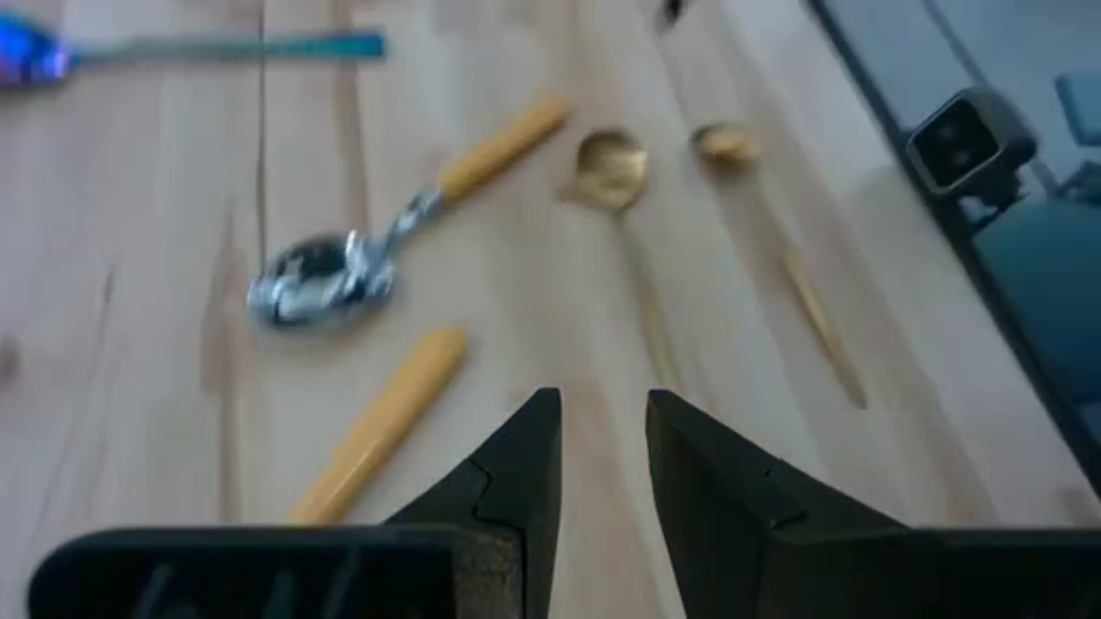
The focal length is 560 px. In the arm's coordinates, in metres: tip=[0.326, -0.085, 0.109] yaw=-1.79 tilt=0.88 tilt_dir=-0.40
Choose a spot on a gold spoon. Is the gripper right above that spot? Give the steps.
Gold spoon: pixel (613, 157)
Going straight down, the gripper lands at: (521, 513)
Offset right in the image ~ 0.039 m
Offset up in the image ~ 0.167 m
Image right, in the arm's axes = (cos(yaw), sin(yaw)) = (cos(-1.79), sin(-1.79)) = (-0.217, -0.976)
Image up, in the arm's axes = (-sin(yaw), cos(yaw)) = (0.976, -0.217)
Move = offset right * image right + offset up * image up = 0.039 * (-0.217, -0.976) + 0.167 * (0.976, -0.217) = (0.155, -0.074) m
Goal = tip + move = (0.326, -0.085) + (0.155, -0.074) = (0.481, -0.159) m
Length of the move = sqrt(0.155**2 + (-0.074)**2) = 0.172 m
Lined up (within 0.02 m)? 0.172 >= 0.02, so no
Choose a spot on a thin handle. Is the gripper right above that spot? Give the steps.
Thin handle: pixel (793, 260)
Going straight down, the gripper lands at: (521, 513)
Offset right in the image ~ 0.140 m
Offset up in the image ~ 0.131 m
Image right, in the arm's axes = (cos(yaw), sin(yaw)) = (cos(-1.79), sin(-1.79)) = (-0.217, -0.976)
Image up, in the arm's axes = (-sin(yaw), cos(yaw)) = (0.976, -0.217)
Move = offset right * image right + offset up * image up = 0.140 * (-0.217, -0.976) + 0.131 * (0.976, -0.217) = (0.097, -0.165) m
Goal = tip + move = (0.326, -0.085) + (0.097, -0.165) = (0.423, -0.250) m
Length of the move = sqrt(0.097**2 + (-0.165)**2) = 0.191 m
Lined up (within 0.02 m)? 0.191 >= 0.02, so no
